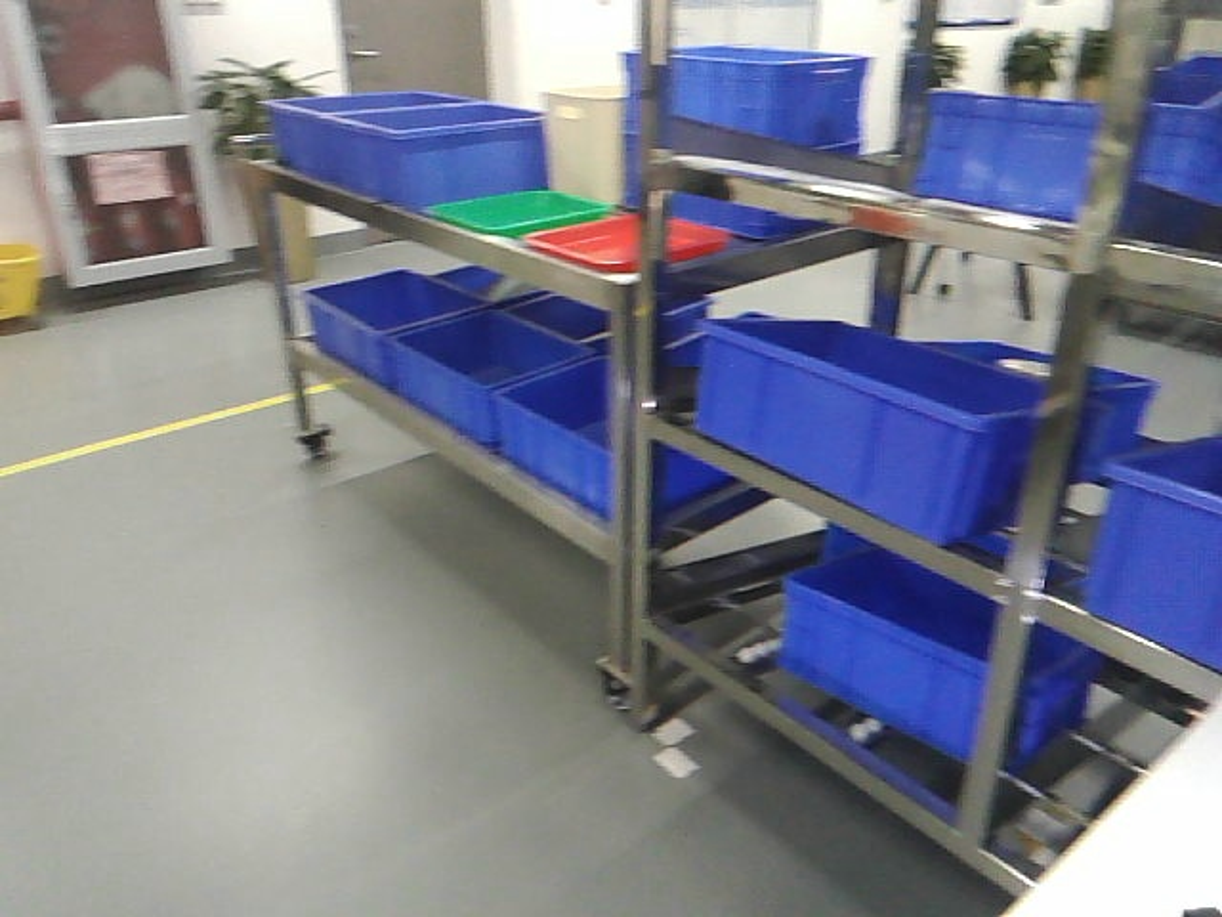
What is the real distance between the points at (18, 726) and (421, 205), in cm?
130.6
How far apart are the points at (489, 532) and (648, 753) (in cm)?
83.0
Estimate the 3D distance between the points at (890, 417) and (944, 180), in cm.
55.5
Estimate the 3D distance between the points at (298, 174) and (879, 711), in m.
1.807
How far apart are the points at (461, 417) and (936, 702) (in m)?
1.131
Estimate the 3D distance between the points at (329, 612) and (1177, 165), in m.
1.869
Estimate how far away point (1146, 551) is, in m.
0.969
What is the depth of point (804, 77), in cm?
175.4
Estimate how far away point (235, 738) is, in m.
1.858
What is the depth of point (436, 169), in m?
2.055
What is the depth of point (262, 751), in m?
1.840
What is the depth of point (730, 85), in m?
1.708
